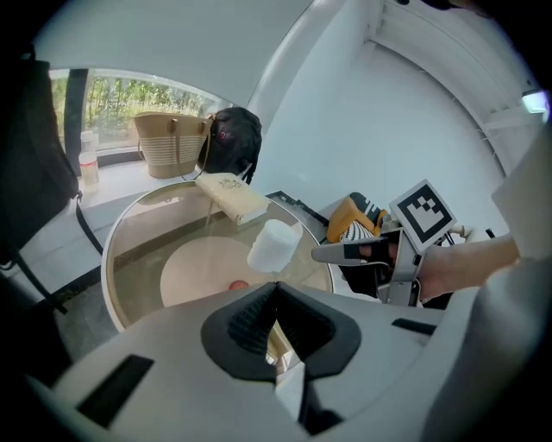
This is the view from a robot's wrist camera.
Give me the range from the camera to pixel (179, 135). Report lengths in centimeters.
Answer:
It's 40.6 centimeters away.
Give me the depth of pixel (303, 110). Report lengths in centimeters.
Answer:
I'd estimate 142.7 centimeters.
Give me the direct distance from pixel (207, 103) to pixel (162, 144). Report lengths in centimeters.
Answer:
approx 43.0 centimeters
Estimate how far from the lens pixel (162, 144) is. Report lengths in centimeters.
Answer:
About 36.7 centimeters from the camera.
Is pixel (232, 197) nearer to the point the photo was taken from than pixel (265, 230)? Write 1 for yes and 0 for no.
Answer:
0
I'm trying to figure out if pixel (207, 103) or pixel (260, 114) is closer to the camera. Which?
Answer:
Pixel (207, 103) is nearer.
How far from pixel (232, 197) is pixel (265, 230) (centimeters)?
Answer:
Estimated: 20.2 centimeters.
